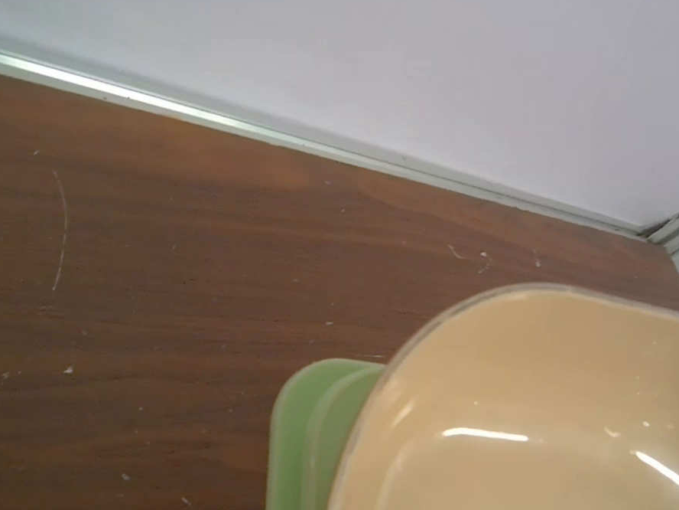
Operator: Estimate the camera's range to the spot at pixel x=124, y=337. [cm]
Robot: I'd say 24.5 cm.
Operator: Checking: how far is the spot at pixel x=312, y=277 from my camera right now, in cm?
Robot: About 33.9 cm from the camera.
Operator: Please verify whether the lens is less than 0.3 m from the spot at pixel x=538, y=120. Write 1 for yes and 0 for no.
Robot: 0
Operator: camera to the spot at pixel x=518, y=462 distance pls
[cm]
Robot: Looks like 13.7 cm.
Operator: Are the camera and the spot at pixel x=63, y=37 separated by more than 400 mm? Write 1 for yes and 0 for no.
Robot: 0
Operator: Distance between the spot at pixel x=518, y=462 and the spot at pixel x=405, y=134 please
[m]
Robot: About 0.351 m apart.
